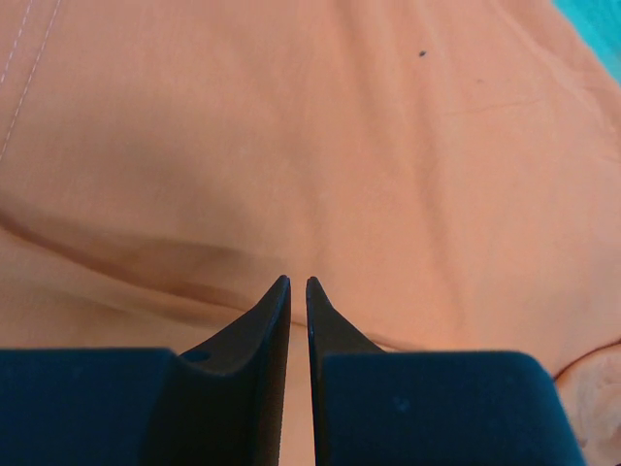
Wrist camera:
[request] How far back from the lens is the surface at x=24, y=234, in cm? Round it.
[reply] 13 cm.
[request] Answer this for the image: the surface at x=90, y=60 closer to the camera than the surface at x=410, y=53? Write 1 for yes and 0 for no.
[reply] 1
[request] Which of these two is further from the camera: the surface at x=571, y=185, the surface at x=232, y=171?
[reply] The surface at x=571, y=185.
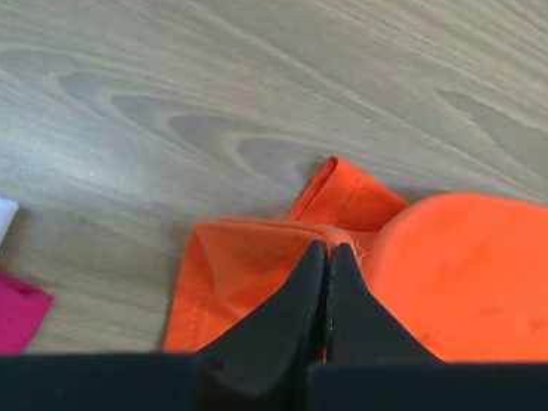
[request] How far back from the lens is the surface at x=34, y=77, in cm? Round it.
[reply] 27 cm.
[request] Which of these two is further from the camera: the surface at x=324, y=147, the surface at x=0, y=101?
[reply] The surface at x=324, y=147.
